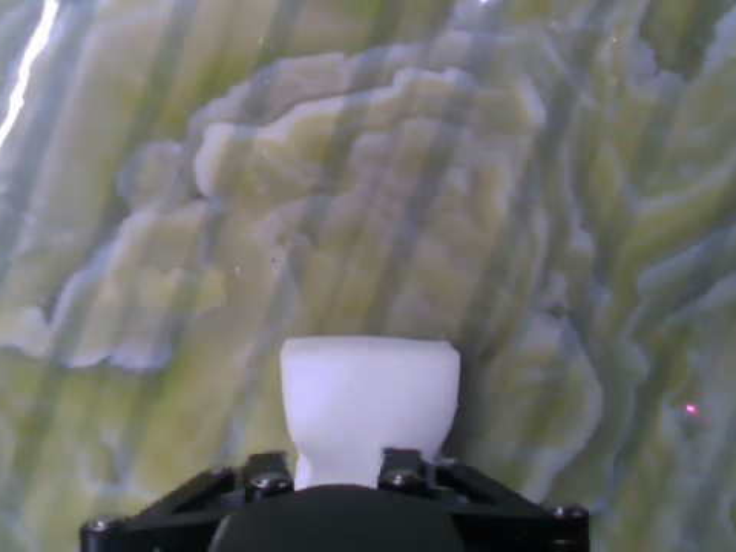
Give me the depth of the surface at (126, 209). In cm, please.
Looks like 29.1 cm.
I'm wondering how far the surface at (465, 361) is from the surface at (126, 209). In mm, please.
I'd say 158 mm.
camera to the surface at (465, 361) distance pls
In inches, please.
Looks like 11.7 in.
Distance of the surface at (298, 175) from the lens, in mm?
Somewhere near 290 mm.
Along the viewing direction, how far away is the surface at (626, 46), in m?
0.288 m.
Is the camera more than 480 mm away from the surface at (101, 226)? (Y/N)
N.
